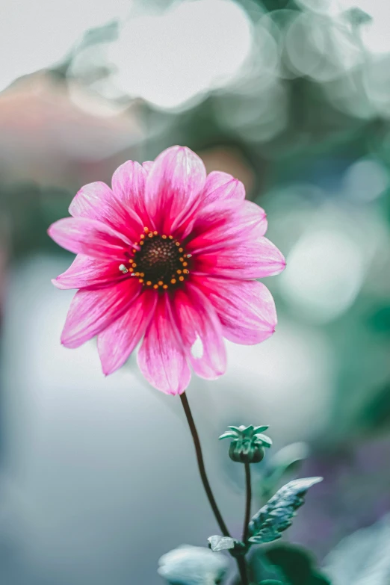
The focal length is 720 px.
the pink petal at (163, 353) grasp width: 15 millimeters
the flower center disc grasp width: 21 millimeters
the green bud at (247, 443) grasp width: 17 millimeters
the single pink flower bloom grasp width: 77 millimeters
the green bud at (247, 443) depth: 247 millimeters
